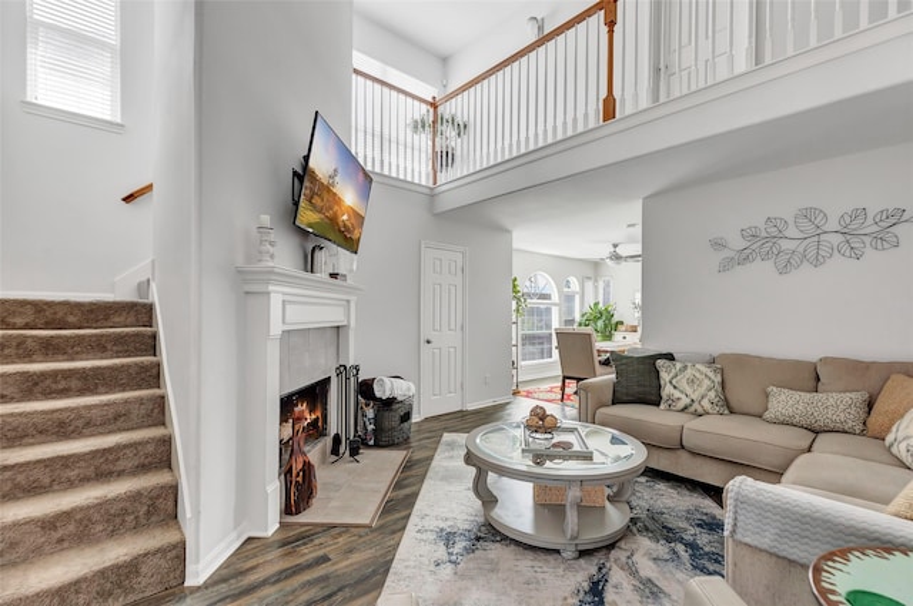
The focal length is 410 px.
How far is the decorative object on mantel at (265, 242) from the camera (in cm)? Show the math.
Endpoints: (265, 214), (266, 263)
True span ≈ 27.1 cm
Apparent span = √((266 − 265)² + (263 − 214)²) = 49 px
Depth = focal length × true span ÷ apparent span = 410 × 27.1 ÷ 49 = 226.8 cm
